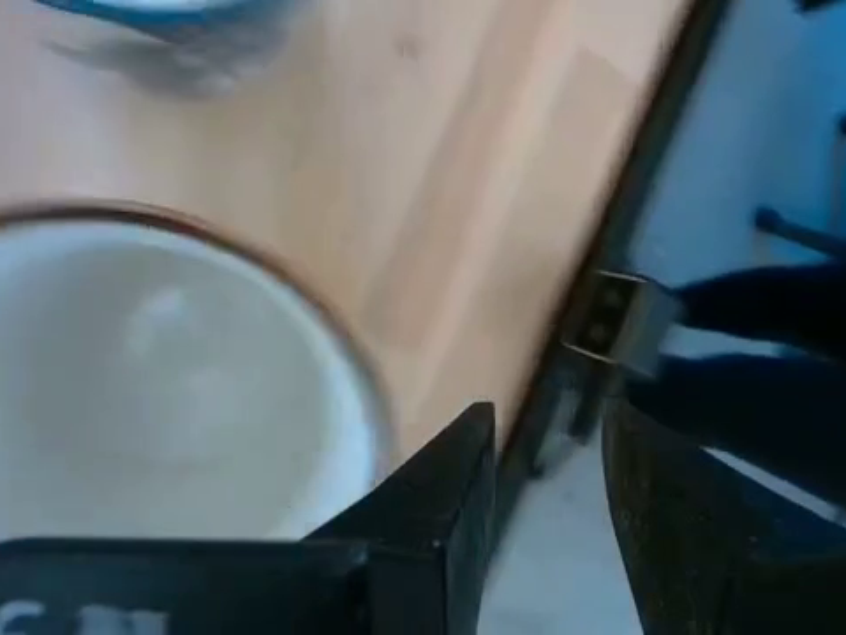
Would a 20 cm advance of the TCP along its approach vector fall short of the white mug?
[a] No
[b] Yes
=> a
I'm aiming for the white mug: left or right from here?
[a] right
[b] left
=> b
